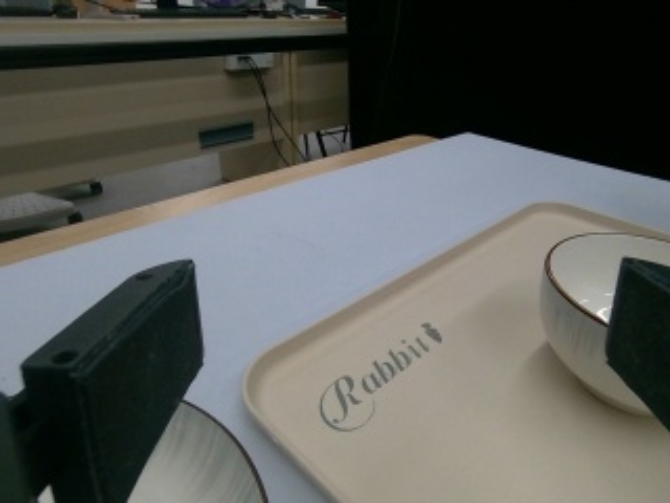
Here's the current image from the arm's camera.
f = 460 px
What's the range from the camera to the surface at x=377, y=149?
approx. 0.69 m
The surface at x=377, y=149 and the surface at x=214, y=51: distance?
approx. 0.77 m
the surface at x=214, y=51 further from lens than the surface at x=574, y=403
yes
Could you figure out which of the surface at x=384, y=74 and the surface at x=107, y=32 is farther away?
the surface at x=384, y=74
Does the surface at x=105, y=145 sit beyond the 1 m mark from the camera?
yes
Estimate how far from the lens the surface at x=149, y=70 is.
approx. 1.28 m
